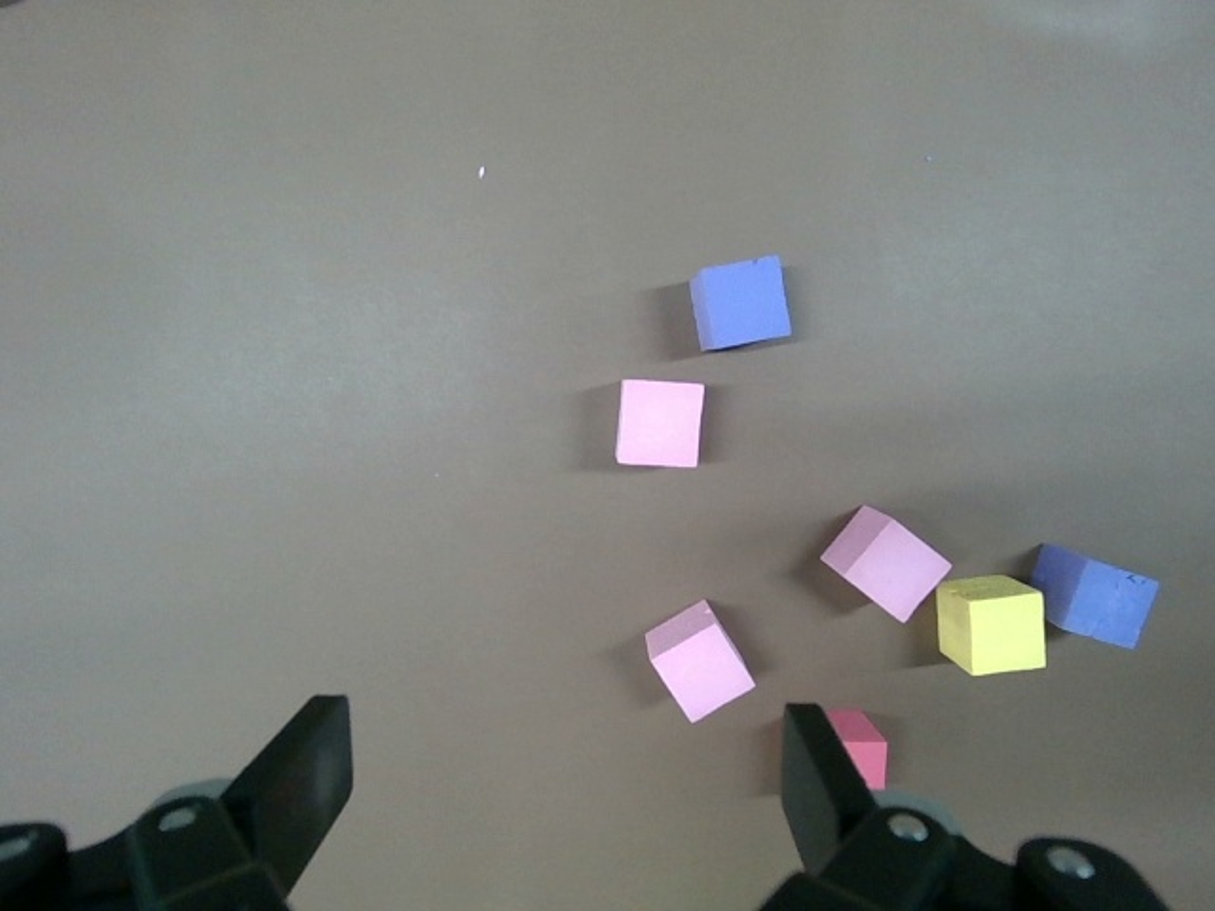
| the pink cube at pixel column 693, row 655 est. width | 0.059m |
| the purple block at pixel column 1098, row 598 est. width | 0.059m |
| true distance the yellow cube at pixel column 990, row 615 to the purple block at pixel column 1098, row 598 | 0.090m |
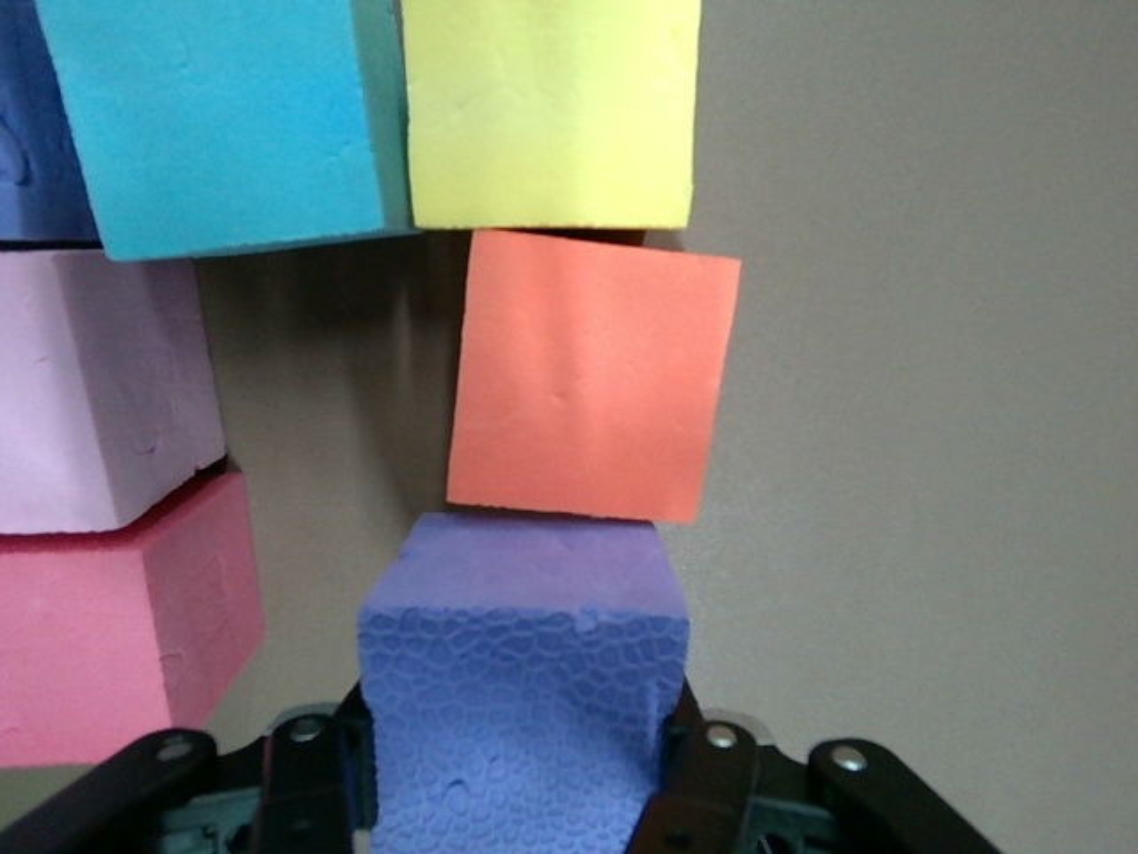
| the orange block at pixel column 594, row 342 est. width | 0.056m |
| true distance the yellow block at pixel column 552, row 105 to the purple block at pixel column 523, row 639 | 0.104m |
